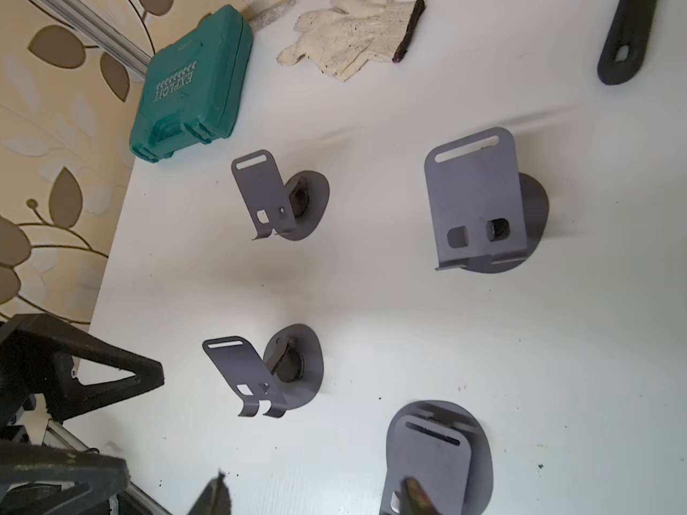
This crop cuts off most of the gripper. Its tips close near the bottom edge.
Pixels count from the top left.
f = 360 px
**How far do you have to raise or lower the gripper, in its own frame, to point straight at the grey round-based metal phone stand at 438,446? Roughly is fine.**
12 cm down.

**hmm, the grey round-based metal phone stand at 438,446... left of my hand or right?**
Right.

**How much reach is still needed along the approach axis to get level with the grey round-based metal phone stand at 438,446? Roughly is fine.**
Approx. 13 cm.

